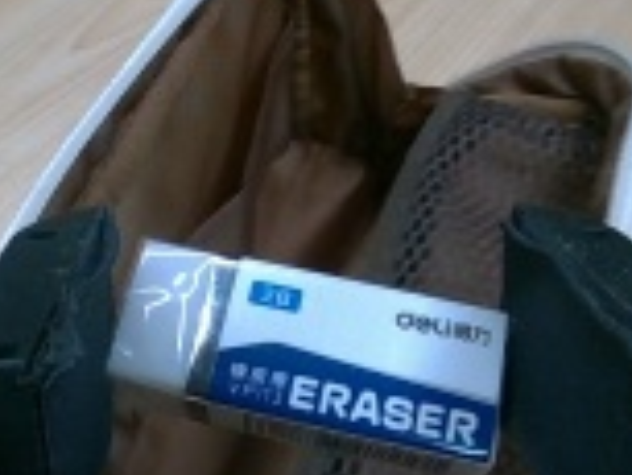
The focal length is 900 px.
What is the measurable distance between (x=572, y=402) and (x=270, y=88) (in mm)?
177

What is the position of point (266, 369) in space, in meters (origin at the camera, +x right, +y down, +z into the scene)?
(-0.005, 0.014, 0.094)

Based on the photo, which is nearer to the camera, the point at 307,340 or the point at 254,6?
the point at 307,340

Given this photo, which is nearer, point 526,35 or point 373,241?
point 373,241

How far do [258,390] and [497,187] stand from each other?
14.2 centimetres

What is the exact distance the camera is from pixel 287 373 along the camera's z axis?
0.310 feet

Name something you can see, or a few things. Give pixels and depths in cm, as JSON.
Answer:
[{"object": "white-and-blue eraser", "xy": [311, 365], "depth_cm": 9.5}, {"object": "white pencil pouch", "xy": [344, 179], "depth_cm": 28.9}]

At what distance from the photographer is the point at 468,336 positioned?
0.100 meters

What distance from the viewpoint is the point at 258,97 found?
0.783 ft

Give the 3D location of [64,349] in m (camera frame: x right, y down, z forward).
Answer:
(-0.023, 0.010, 0.079)

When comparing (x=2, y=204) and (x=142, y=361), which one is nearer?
(x=142, y=361)

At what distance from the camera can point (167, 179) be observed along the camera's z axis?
190mm

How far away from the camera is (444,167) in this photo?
22.4cm

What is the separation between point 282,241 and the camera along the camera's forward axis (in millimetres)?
275

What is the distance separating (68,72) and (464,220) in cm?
16.4

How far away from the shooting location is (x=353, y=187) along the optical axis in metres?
0.289

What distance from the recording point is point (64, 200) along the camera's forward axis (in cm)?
15.3
